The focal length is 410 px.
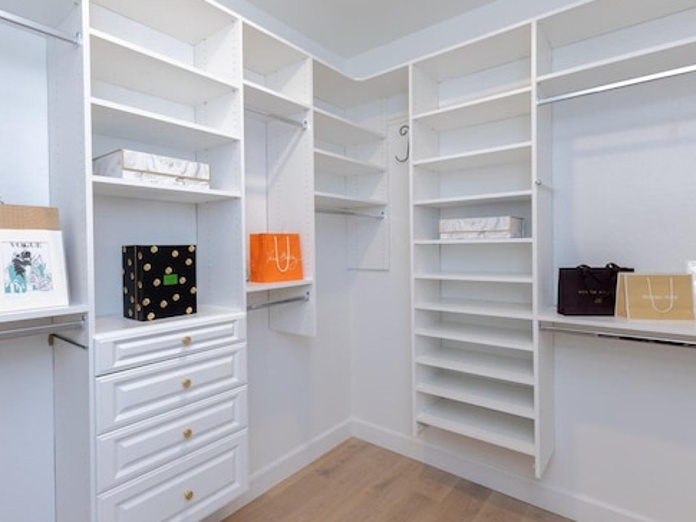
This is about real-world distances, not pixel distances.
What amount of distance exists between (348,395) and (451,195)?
5.24 ft

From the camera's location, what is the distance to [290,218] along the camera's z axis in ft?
7.10

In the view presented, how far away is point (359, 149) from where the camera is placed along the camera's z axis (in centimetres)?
291

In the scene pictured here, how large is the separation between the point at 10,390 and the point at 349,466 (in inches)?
75.5

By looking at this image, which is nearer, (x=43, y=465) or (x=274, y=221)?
(x=43, y=465)

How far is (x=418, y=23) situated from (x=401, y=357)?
85.0 inches

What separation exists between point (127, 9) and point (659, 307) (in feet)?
8.29

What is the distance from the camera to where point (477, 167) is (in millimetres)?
2431

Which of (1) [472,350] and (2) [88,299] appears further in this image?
(1) [472,350]

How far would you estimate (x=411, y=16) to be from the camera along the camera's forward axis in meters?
2.47

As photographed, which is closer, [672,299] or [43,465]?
[43,465]

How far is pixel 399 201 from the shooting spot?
2.77 meters

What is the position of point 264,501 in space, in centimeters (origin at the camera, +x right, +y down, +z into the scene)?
(-46, 132, 225)

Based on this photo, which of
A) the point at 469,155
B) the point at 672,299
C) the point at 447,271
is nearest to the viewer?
the point at 672,299

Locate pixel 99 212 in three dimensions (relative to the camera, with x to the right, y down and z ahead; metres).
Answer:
(-1.01, -0.20, 1.60)

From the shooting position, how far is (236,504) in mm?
2145

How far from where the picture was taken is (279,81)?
2.22 meters

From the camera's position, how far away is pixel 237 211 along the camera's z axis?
5.73 feet

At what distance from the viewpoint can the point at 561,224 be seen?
2.18 m

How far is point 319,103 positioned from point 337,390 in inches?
78.9

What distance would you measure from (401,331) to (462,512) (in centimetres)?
105

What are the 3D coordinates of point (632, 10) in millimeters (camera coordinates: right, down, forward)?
(1246, -1106, 1856)

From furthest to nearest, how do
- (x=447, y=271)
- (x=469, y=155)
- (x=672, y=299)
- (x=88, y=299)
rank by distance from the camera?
(x=447, y=271), (x=469, y=155), (x=672, y=299), (x=88, y=299)
